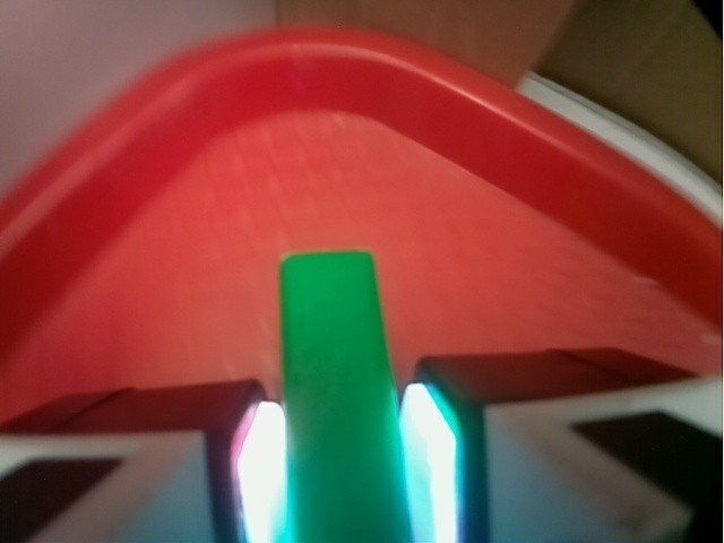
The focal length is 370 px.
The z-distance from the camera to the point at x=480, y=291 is 9.0cm.
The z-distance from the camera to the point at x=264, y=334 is 8.2cm.
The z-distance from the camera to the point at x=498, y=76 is 9.2cm.
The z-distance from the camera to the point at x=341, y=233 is 9.2cm.
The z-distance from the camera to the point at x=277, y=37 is 9.3cm.
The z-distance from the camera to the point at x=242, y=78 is 9.3cm.
